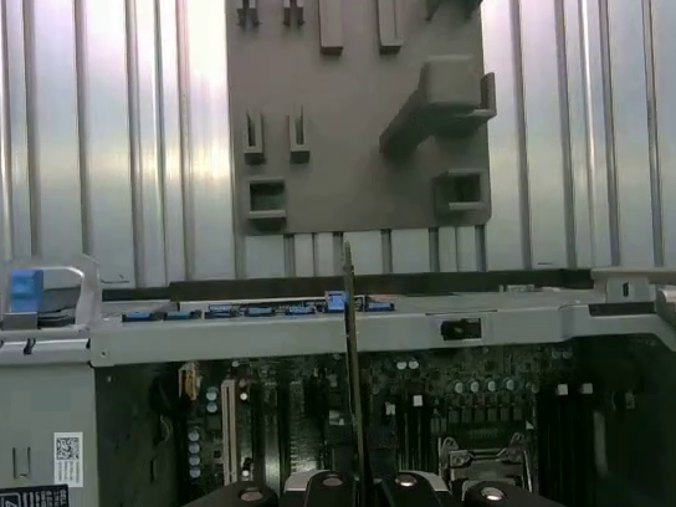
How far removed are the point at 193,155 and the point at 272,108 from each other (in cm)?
7.4

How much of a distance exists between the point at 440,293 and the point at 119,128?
0.931 ft

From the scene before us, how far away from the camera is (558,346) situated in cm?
39.3

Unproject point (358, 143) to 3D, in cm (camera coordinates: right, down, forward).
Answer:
(1.6, -8.8, 39.7)

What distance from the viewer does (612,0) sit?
42.7 centimetres

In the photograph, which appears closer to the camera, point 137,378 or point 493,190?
point 137,378

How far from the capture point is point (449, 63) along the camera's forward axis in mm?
264

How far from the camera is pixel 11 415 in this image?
0.719 feet

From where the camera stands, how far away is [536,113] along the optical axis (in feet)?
1.37

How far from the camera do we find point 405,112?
308mm

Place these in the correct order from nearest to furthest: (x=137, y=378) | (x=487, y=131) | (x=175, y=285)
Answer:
1. (x=137, y=378)
2. (x=175, y=285)
3. (x=487, y=131)

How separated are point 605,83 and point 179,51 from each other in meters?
0.36

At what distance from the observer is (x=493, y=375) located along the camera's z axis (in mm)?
391

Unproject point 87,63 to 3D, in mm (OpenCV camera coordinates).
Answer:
(-199, -151, 386)

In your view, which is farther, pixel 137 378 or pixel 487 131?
pixel 487 131

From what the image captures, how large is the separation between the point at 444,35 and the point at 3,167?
0.37 meters

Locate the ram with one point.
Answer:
[351,365]

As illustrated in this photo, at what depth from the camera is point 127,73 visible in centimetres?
38.8
